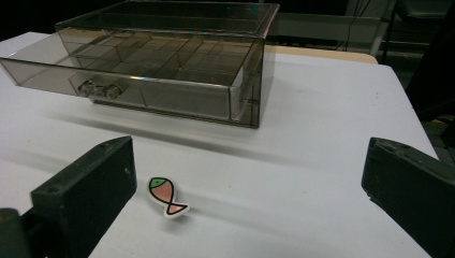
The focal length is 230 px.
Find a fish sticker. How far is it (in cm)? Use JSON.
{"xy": [161, 188], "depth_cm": 20.3}
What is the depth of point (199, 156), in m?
0.241
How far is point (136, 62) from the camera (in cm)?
24.8
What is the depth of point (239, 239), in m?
0.175
